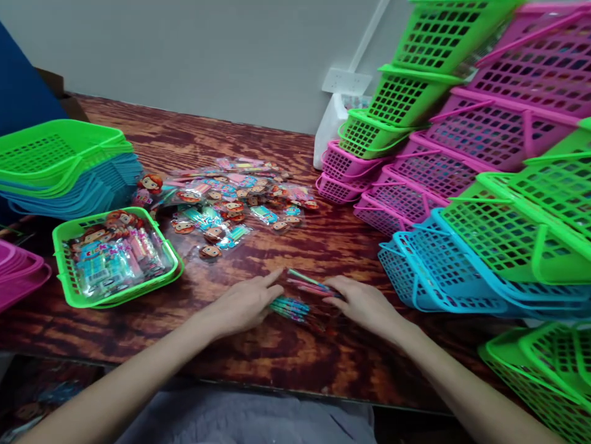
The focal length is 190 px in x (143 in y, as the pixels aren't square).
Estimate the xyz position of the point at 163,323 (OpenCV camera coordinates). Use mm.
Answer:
(-221, 227, 288)

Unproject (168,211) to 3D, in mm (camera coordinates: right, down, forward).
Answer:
(-332, -37, 451)

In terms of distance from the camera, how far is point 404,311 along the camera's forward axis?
0.450 m

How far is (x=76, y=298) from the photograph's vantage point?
213mm

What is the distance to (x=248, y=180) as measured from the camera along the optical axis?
1.870 feet

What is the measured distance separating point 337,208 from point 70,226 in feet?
2.109

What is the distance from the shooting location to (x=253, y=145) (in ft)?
2.716

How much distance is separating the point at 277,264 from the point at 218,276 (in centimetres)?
13.1

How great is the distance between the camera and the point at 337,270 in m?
0.469

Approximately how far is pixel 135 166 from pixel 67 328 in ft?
1.359

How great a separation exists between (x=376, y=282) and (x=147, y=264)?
47.7 cm

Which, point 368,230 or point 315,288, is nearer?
point 315,288

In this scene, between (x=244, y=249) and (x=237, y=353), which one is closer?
(x=237, y=353)

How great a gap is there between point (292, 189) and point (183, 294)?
478 mm

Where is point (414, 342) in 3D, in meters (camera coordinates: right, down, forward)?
(0.147, 0.205, 0.275)

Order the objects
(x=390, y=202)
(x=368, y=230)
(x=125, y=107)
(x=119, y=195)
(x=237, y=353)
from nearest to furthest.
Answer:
1. (x=237, y=353)
2. (x=119, y=195)
3. (x=390, y=202)
4. (x=368, y=230)
5. (x=125, y=107)

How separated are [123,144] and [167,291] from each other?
386 millimetres

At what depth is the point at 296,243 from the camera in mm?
492

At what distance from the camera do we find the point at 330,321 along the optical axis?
37.6 cm

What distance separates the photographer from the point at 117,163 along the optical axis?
0.322 m

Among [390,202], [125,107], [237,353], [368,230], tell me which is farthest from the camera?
[125,107]

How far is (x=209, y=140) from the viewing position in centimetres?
76.3
